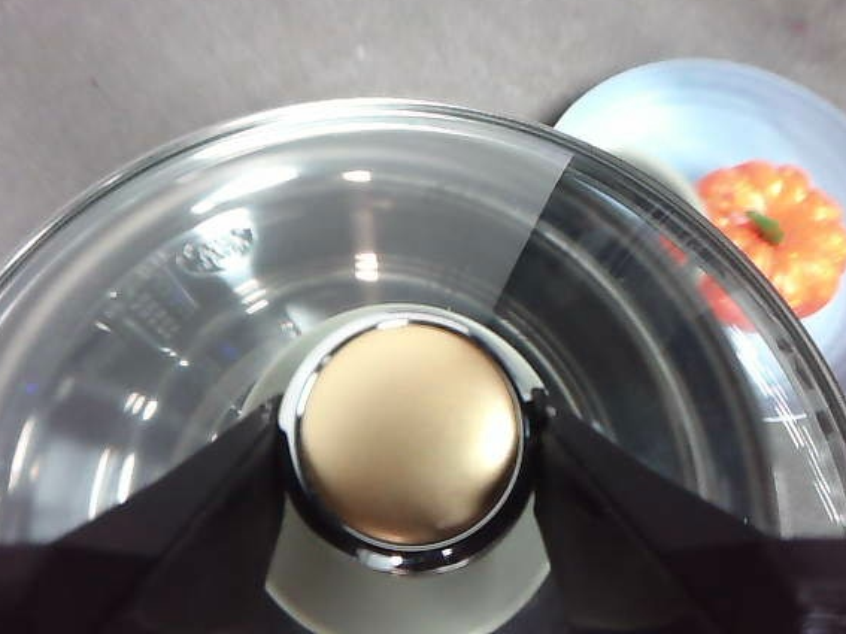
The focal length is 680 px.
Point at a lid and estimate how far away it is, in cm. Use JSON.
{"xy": [130, 331], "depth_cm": 17.1}
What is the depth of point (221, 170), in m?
0.172
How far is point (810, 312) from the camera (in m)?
0.314
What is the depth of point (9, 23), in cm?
41.3
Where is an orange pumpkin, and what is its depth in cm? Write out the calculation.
Position in the image: (766, 205)
Endpoints: (733, 167), (838, 283)
Size in pixels = sqrt((838 - 733)^2 + (283 - 167)^2) = 156 px
True size ≈ 7.1 cm
Distance from the camera = focal length * true size / size in pixels = 680 * 7.1 / 156 = 30.9 cm
